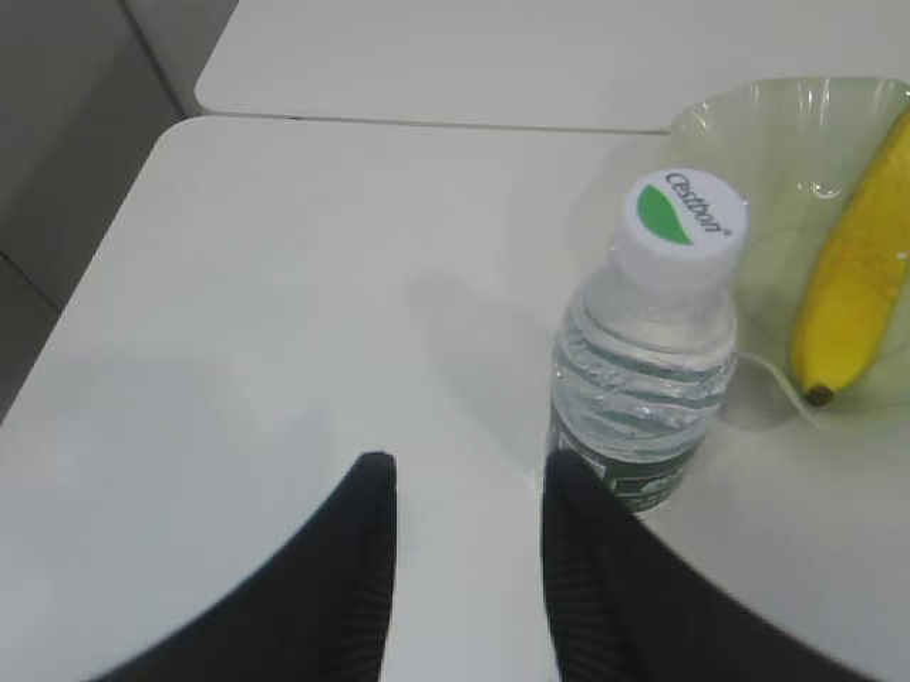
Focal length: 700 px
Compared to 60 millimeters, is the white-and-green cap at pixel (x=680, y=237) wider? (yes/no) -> No
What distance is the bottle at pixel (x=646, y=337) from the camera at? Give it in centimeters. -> 20.3 centimeters
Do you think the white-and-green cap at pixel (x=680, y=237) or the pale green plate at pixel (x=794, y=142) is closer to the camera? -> The white-and-green cap
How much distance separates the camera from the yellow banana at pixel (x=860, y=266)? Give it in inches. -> 13.3 inches
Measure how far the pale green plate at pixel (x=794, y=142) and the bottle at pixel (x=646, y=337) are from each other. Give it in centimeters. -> 25.7 centimeters
